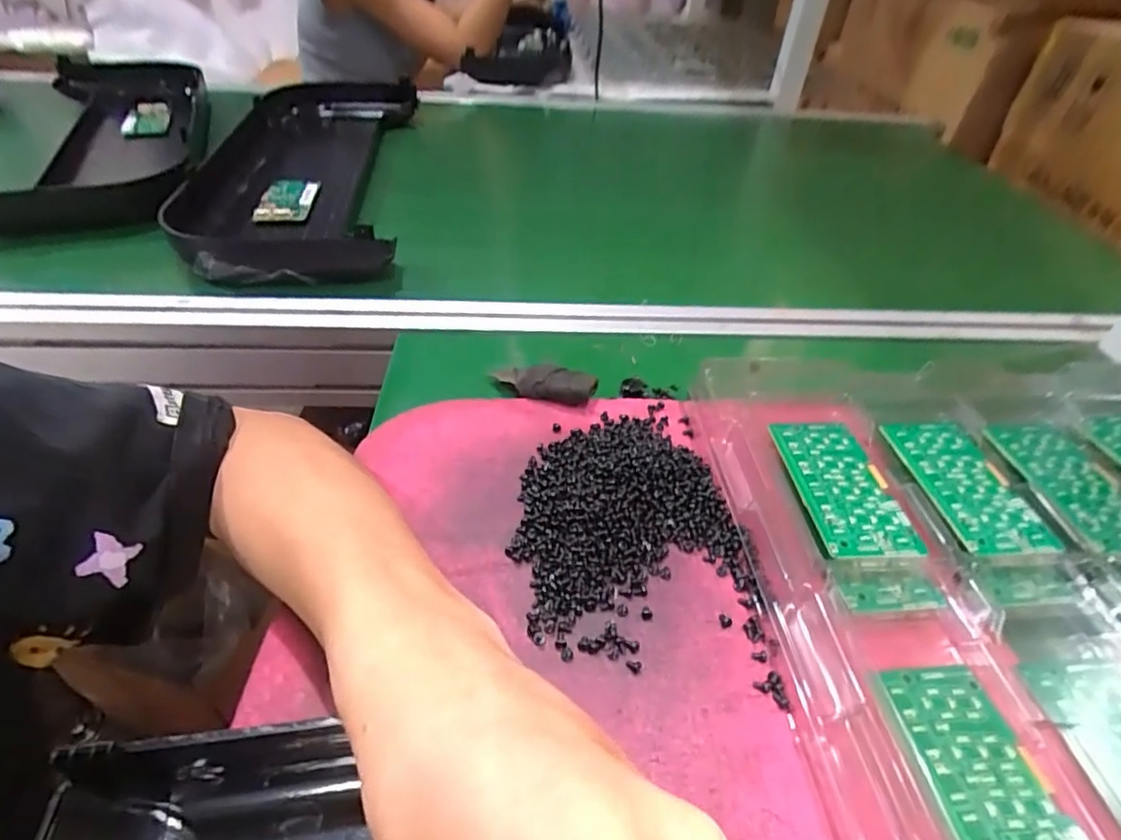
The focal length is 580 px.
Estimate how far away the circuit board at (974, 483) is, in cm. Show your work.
Edge pixels: (879, 425), (1063, 549)
Actual span ≈ 11.9 cm
Span in pixels = √((1063 − 879)² + (549 − 425)²) = 222 px
Depth = focal length × actual span / span in pixels = 580 × 11.9 / 222 = 31.1 cm
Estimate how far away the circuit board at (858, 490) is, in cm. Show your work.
Edge pixels: (769, 425), (926, 553)
Actual span ≈ 10.6 cm
Span in pixels = √((926 − 769)² + (553 − 425)²) = 203 px
Depth = focal length × actual span / span in pixels = 580 × 10.6 / 203 = 30.3 cm
